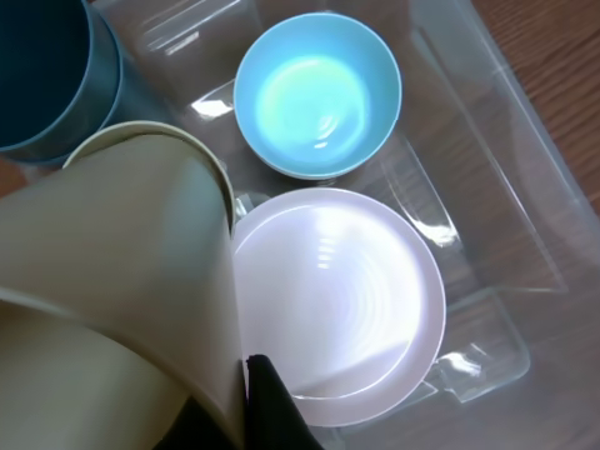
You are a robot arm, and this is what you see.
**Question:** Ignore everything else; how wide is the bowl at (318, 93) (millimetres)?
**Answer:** 121 mm.

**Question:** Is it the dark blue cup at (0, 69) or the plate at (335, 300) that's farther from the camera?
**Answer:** The plate.

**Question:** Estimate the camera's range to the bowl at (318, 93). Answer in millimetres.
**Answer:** 325 mm.

